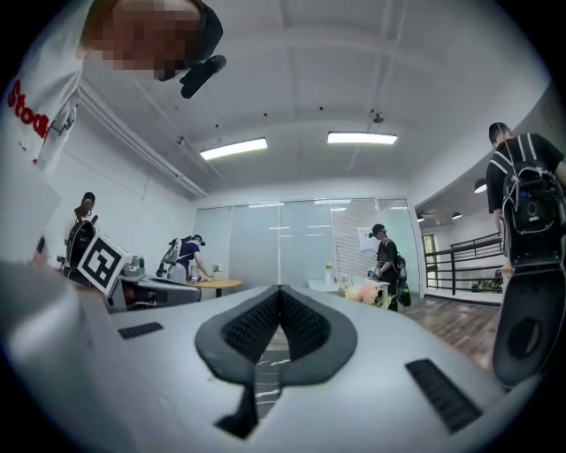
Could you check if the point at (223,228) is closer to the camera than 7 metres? Yes.
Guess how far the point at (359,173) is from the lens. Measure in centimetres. The point at (359,173) sits about 288.1 centimetres away.
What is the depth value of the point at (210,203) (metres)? Estimated at 3.196 metres.
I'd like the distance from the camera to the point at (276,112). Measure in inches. The depth is 85.4 inches.
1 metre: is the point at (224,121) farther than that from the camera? Yes.
